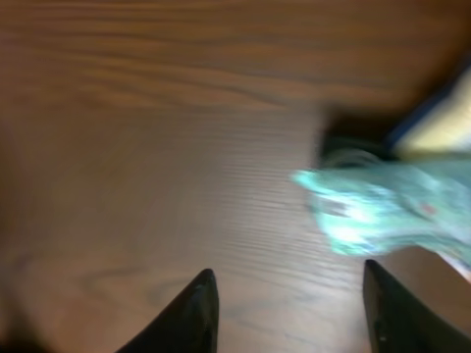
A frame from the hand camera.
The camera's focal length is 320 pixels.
Query: Tell me whether the green packet sits left of the fingers. (yes/no)
Result: no
Query: What distance along the pointing axis separates the jaws from the green packet, in mm?
Result: ~99 mm
